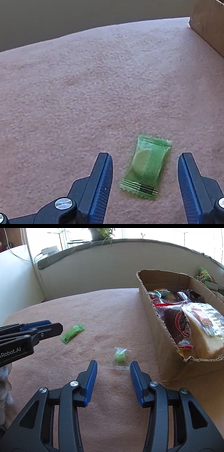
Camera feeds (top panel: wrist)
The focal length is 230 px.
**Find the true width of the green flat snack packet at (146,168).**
Best guess: 2.2 cm.

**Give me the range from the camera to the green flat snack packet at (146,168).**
Looks like 15.2 cm.

